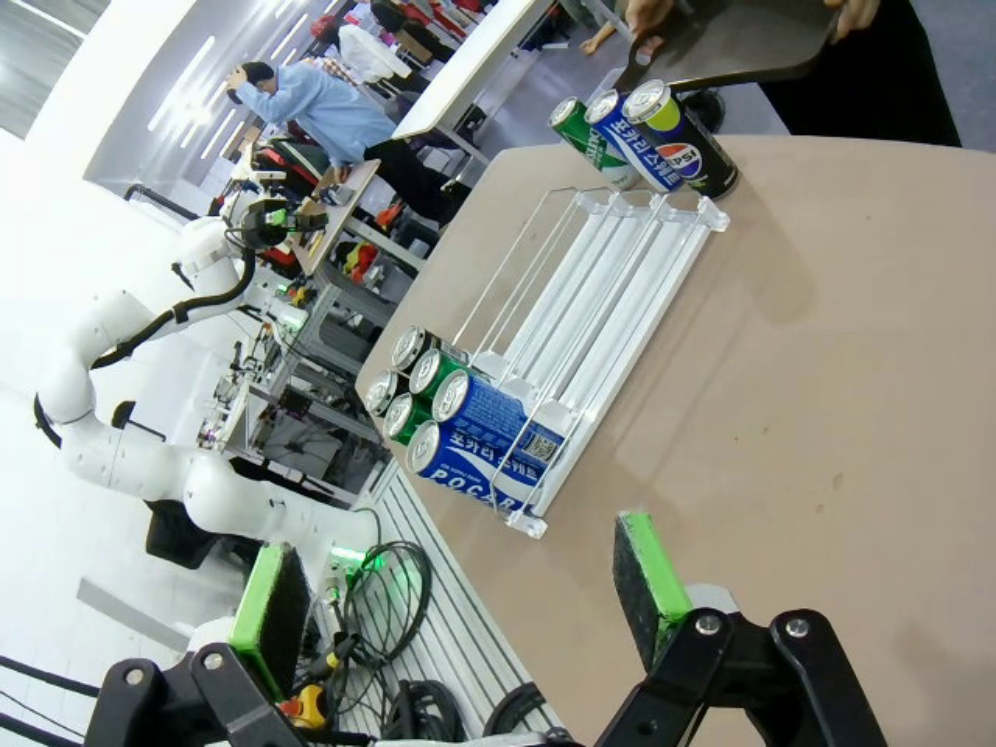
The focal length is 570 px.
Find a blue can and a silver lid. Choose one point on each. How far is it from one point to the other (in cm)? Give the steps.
Blue can: at (447, 458), depth ≈ 50.0 cm
Silver lid: at (452, 396), depth ≈ 51.2 cm
Gap in the image plane ≈ 5.5 cm
Depth gap = 51.2 - 50.0 = 1.2 cm
Distance = sqrt(gap in the image plane^2 + depth gap^2) = sqrt(5.5^2 + 1.2^2) = 5.6 cm
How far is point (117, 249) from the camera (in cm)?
323.4
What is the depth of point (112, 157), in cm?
342.4
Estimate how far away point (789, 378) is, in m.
0.41
